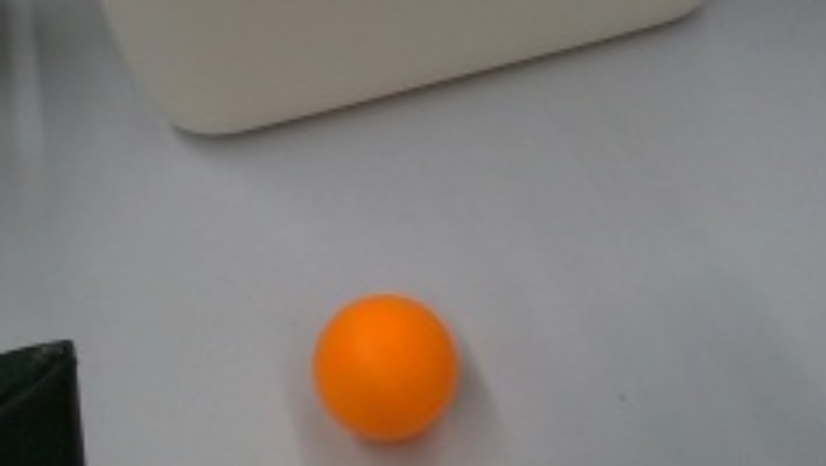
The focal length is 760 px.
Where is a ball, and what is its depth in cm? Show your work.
Location: (386, 366)
Endpoints: (385, 296), (385, 443)
Span in the image = 443 - 296 = 147 px
Real span ≈ 4.0 cm
Depth = focal length × real span / span in the image = 760 × 4.0 / 147 = 20.7 cm
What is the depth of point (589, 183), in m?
0.274
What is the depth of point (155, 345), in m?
0.246
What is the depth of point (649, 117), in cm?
29.1
